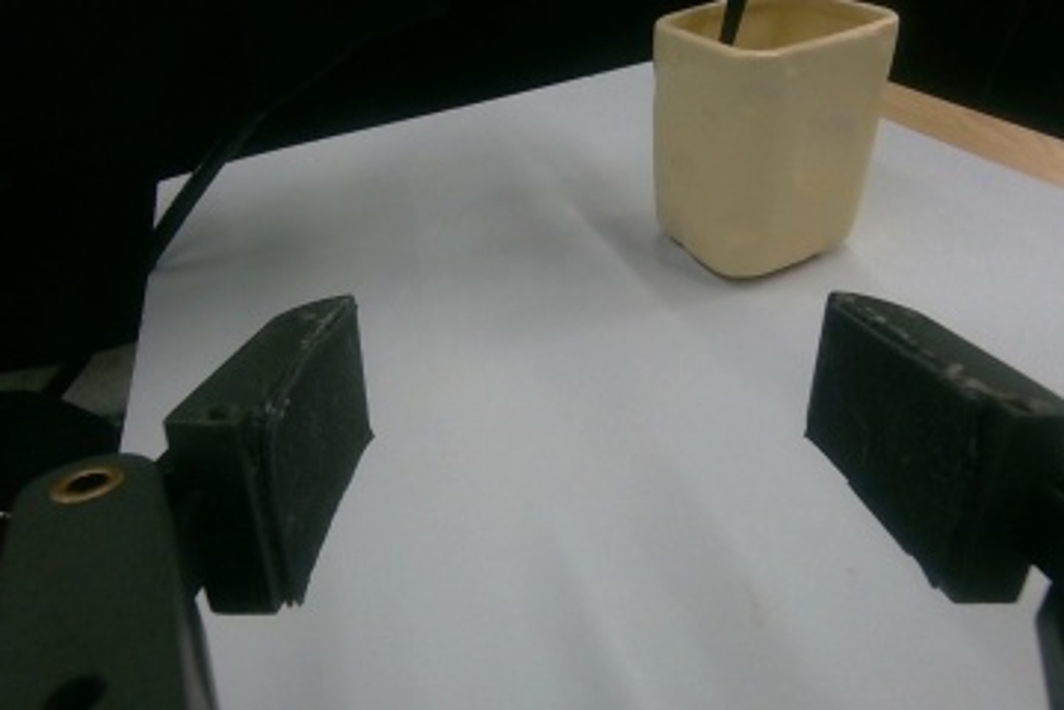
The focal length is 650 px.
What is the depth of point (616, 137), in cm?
47.5
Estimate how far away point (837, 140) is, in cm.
27.9
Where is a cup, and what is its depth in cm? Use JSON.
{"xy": [766, 99], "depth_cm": 25.6}
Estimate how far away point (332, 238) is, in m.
0.404
